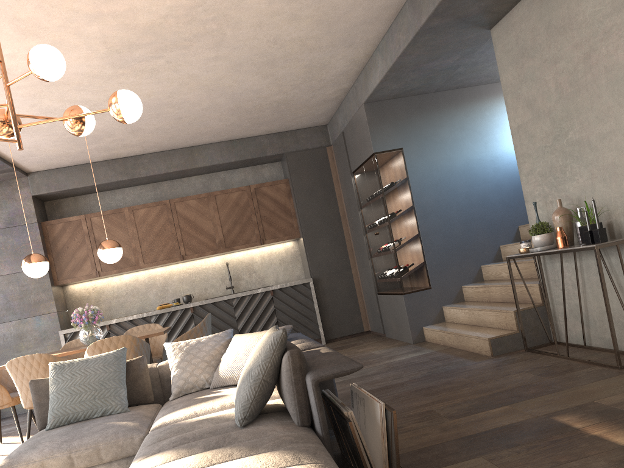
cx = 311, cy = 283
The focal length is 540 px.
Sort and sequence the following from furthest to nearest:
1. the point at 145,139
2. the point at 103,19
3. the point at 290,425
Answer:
the point at 145,139, the point at 103,19, the point at 290,425

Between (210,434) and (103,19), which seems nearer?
(210,434)

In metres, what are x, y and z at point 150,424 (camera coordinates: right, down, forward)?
(-0.98, 0.86, 3.28)

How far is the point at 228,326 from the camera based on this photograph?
24.0ft

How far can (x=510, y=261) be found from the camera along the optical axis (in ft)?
19.2

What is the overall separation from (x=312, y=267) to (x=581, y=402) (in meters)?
4.92

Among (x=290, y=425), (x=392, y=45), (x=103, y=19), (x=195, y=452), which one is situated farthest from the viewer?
(x=392, y=45)

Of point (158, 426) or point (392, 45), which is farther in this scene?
point (392, 45)

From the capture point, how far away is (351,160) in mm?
6933

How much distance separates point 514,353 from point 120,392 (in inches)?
124

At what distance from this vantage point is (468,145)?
6.22 m

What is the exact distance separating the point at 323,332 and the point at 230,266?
66.8 inches

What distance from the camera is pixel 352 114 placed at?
6.48 meters

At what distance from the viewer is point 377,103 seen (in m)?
6.04

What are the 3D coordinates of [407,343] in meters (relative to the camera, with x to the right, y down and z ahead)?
(1.10, 0.69, 6.20)

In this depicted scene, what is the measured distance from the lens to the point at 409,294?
606cm

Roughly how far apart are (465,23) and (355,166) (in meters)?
2.58

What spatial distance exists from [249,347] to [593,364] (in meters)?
2.37

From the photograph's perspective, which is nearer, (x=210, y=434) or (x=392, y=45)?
(x=210, y=434)

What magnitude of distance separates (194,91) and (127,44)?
127 centimetres

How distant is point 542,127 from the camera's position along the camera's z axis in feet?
13.9

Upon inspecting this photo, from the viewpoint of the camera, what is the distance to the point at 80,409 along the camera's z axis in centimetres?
346

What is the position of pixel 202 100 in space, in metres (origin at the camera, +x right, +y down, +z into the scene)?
(-1.17, -1.95, 5.74)
